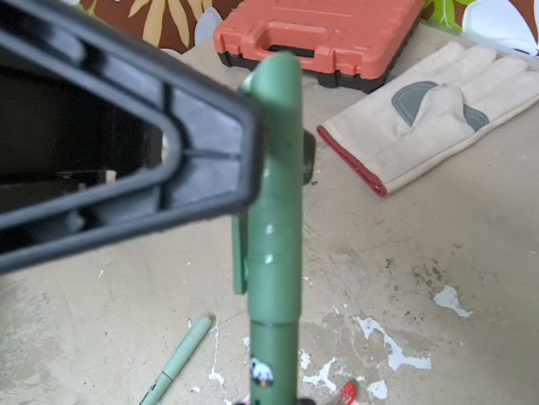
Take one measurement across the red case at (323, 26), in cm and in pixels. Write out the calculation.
Physical size ≈ 26.3 cm
Edge pixels: (231, 12), (405, 39)
Apparent size = √((405 - 231)² + (39 - 12)²) = 176 px
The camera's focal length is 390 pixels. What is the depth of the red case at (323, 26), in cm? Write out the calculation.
Depth = focal length · physical size / apparent size = 390 · 26.3 / 176 = 58.3 cm
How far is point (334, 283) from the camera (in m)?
0.373
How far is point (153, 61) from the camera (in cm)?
6.5
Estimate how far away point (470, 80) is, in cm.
47.9
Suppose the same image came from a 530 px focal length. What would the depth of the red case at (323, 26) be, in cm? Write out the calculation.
Depth = focal length · physical size / apparent size = 530 · 26.3 / 176 = 79.2 cm
